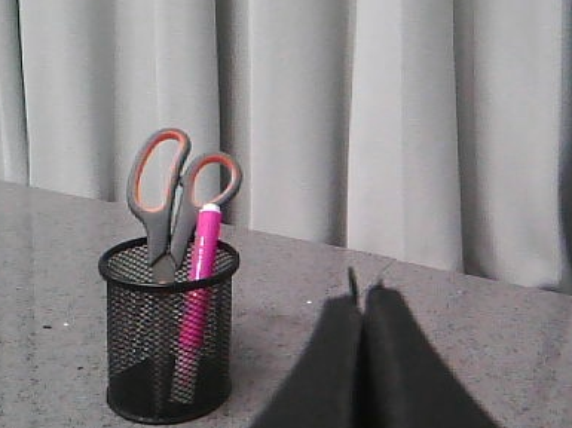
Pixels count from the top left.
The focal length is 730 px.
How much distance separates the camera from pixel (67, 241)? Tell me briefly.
The range from the camera to pixel (67, 241) is 78.3 centimeters.
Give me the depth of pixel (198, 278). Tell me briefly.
From the lens, pixel (198, 278) is about 51.8 centimeters away.
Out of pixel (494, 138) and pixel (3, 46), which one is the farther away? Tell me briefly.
Depth comparison of pixel (494, 138) and pixel (3, 46): the farther is pixel (3, 46).
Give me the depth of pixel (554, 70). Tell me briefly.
From the viewpoint of this photo, pixel (554, 70) is 66.8 centimeters away.
